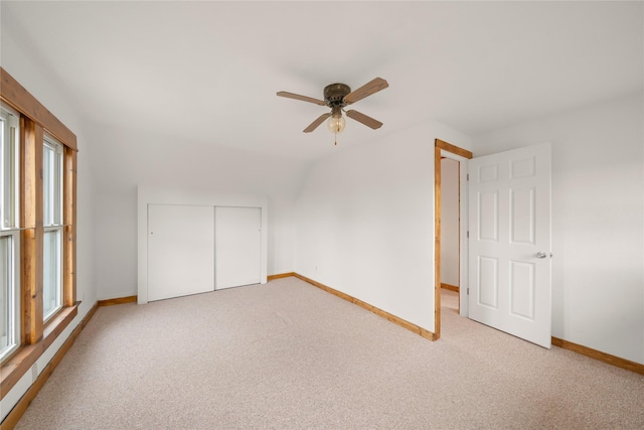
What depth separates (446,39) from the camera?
1445 mm

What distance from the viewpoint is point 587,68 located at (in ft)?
5.68

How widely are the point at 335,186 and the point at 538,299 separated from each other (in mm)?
2851

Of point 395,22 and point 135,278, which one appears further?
point 135,278

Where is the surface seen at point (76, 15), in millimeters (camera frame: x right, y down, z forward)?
(-1302, -1058, 1294)

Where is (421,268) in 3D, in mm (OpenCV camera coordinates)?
(1095, 589, 2691)

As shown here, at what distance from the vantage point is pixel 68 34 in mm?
1427

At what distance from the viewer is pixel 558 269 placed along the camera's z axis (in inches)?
96.5

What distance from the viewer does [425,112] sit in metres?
2.42

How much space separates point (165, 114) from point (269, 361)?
2.62 metres

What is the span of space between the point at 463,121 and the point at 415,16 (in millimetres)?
1718

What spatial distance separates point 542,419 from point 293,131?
10.7ft

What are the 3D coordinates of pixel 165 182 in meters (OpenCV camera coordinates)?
(-2.43, -0.50, 3.78)

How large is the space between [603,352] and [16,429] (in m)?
4.41

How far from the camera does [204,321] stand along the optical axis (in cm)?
298

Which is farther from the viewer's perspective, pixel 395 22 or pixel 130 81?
pixel 130 81

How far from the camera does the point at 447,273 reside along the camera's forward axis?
14.8ft

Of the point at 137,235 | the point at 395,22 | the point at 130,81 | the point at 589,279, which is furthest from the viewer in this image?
the point at 137,235

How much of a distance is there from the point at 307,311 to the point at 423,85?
291 centimetres

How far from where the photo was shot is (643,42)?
1478 millimetres

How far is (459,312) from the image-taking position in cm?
324

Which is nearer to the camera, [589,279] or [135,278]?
[589,279]

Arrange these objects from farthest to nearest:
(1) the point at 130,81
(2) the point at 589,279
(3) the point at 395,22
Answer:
(2) the point at 589,279 > (1) the point at 130,81 > (3) the point at 395,22
